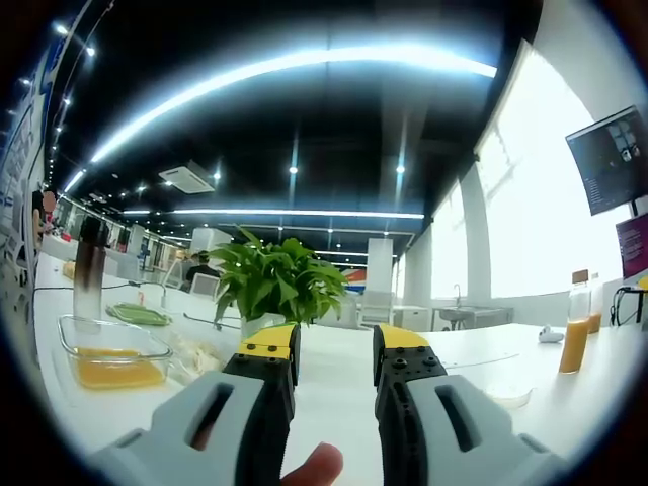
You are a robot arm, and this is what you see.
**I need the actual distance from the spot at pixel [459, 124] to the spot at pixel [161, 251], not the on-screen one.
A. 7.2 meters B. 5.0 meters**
A

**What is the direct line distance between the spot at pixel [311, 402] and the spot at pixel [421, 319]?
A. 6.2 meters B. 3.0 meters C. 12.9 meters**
B

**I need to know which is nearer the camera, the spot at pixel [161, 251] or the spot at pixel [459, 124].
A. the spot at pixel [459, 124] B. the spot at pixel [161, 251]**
A

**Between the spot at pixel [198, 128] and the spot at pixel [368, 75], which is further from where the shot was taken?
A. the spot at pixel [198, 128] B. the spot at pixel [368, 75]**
A

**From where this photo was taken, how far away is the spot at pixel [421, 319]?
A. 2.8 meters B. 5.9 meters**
A

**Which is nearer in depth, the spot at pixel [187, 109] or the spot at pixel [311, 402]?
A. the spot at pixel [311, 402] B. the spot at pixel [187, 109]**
A

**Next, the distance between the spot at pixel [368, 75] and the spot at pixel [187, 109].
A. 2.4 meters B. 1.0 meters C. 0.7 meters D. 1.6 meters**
A

